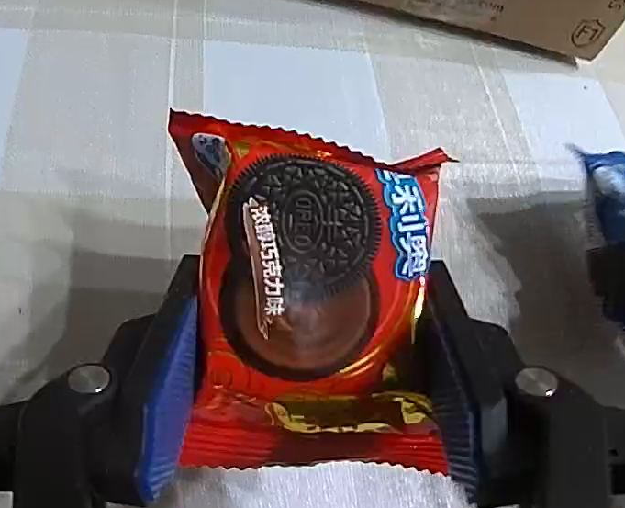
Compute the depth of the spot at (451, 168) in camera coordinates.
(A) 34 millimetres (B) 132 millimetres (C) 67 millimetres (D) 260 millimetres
D
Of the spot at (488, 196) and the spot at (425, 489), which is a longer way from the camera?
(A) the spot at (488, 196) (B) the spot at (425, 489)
A
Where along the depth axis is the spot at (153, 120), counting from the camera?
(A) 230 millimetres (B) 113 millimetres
A
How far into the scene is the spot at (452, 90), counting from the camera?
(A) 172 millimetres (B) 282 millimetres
B
